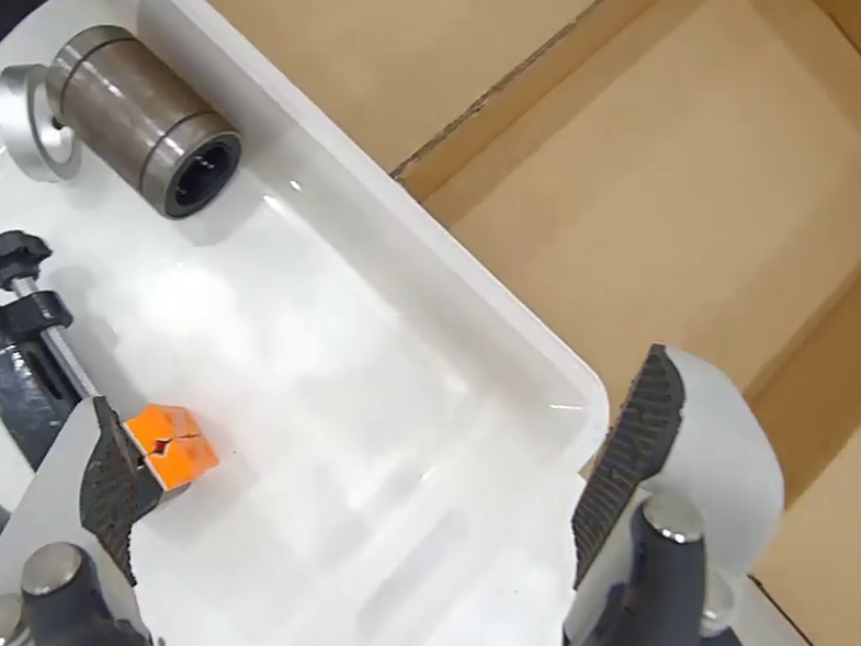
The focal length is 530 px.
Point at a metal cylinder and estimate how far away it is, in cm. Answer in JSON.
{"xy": [144, 120], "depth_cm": 21.4}
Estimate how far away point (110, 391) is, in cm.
25.8
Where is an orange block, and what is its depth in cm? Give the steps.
Location: (171, 448)
Opposite edges: (149, 405), (193, 481)
Apparent size = √((193 - 149)² + (481 - 405)²) = 88 px
Real size ≈ 3.5 cm
Distance = focal length × real size / apparent size = 530 × 3.5 / 88 = 21.1 cm
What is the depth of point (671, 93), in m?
0.29
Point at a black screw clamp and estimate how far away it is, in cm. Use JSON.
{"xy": [18, 355], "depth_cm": 20.5}
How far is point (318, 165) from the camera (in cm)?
19.7
